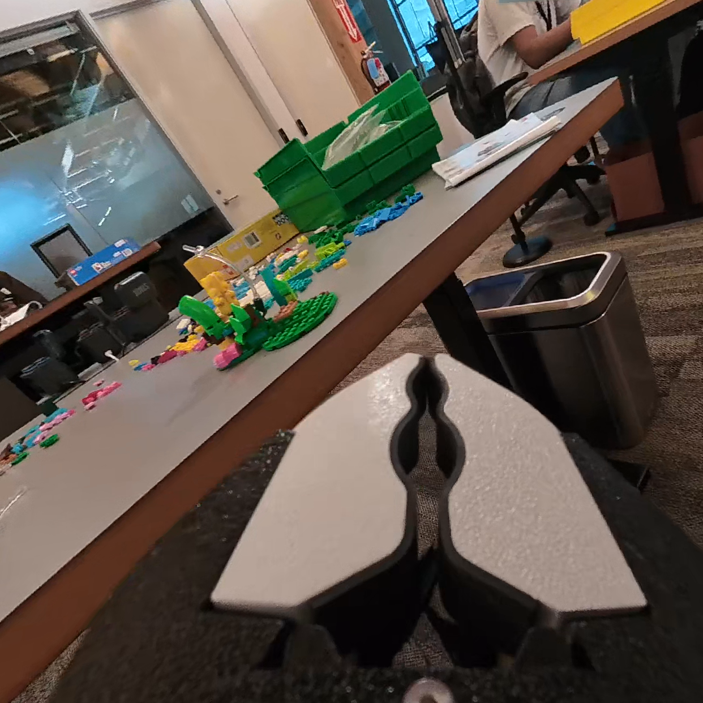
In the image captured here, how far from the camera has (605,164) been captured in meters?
1.765

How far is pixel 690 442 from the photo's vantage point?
84.4 centimetres

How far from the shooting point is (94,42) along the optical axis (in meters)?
4.048

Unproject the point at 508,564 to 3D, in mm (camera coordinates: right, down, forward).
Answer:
(24, 32, 64)

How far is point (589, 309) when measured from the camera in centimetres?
79.9

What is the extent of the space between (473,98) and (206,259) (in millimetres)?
1672

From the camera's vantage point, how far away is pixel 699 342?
41.52 inches

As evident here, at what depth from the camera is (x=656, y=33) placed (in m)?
1.371

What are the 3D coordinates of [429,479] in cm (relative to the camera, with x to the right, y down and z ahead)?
(22.6, 36.0, 122.0)

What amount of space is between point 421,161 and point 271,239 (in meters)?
0.337

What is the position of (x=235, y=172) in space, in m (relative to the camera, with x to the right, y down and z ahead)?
(-0.996, -1.607, 4.615)

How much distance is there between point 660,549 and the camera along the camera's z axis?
0.204ft

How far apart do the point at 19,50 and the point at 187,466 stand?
15.402ft

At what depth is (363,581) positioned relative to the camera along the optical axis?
0.211 ft

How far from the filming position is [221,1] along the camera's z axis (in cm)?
453.7
